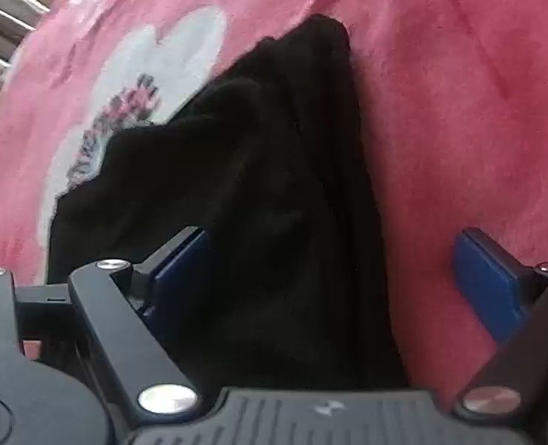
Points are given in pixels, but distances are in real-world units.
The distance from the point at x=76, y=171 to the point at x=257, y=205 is 26.0 centimeters.
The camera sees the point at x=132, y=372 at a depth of 7.0 centimeters.
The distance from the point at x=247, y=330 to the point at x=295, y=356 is 2.6 centimeters.
